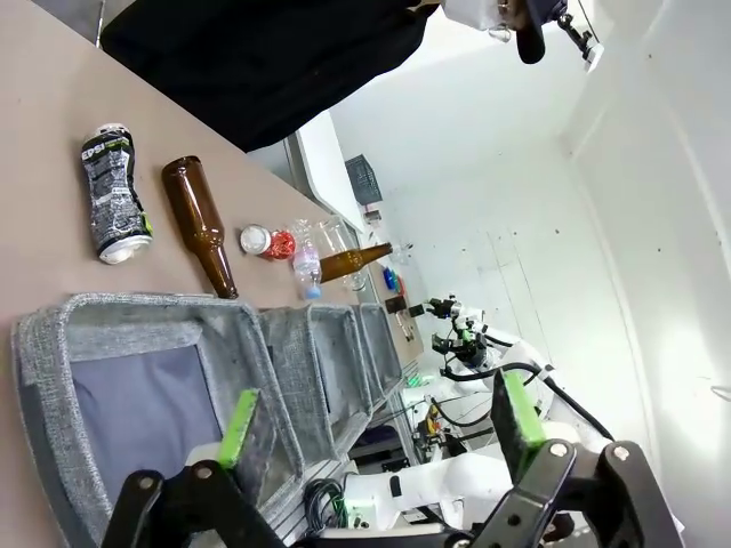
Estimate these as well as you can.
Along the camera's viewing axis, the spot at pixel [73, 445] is 19.9 centimetres out.
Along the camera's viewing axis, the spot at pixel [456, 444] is 251.7 centimetres out.
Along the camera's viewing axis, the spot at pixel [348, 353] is 80.2 centimetres out.
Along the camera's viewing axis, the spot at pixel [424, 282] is 366.6 centimetres out.
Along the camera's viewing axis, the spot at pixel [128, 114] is 43.2 centimetres out.
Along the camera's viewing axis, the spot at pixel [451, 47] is 197.5 centimetres out.
